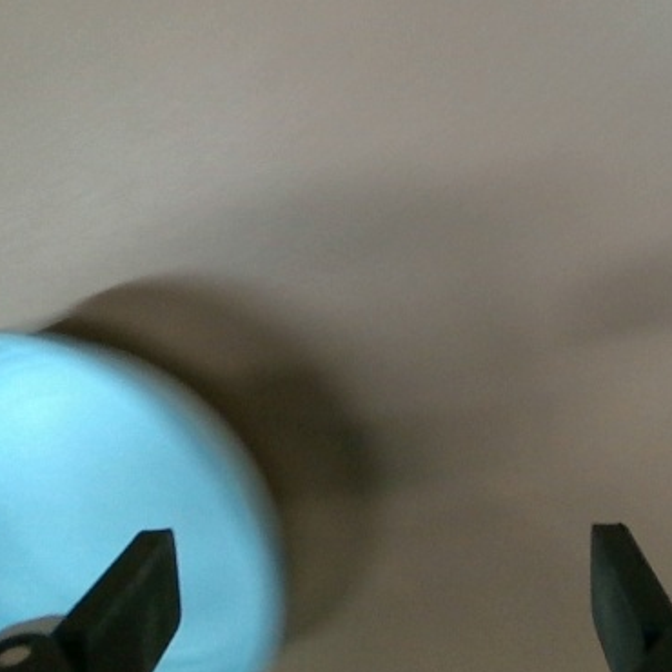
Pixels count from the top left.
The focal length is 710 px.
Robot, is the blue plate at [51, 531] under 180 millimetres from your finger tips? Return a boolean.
False

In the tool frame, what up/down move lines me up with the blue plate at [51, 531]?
78 millimetres down

